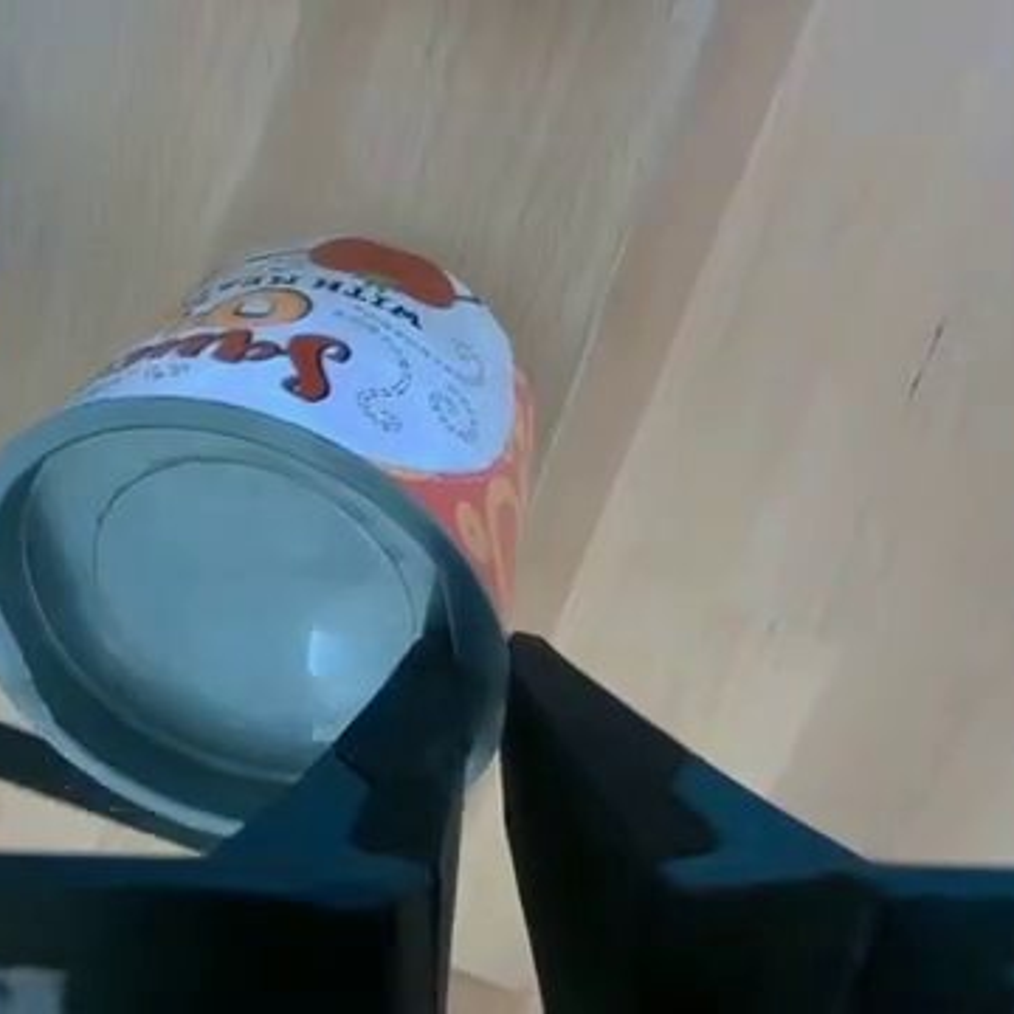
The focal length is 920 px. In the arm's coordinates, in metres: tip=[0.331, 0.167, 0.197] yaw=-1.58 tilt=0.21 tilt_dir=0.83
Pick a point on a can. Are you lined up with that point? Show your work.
Can: at (246, 519)
Where the gripper would land: (517, 448)
Offset right in the image ≈ -0.028 m
Offset up in the image ≈ 0.018 m (measured in the arm's xy plane; from this camera angle, the point appears below the landing spot)
Image right, in the arm's axes = (cos(yaw), sin(yaw)) = (cos(-1.58), sin(-1.58)) = (-0.009, -1.000)
Image up, in the arm's axes = (-sin(yaw), cos(yaw)) = (1.000, -0.009)
Move = offset right · image right + offset up · image up = -0.028 · (-0.009, -1.000) + 0.018 · (1.000, -0.009) = (0.018, 0.028) m
Target = tip + move = (0.331, 0.167) + (0.018, 0.028) = (0.349, 0.195) m
Length of the move = √(0.018² + 0.028²) = 0.033 m
Lined up (within 0.02 m)? 0.033 ≥ 0.02, so no
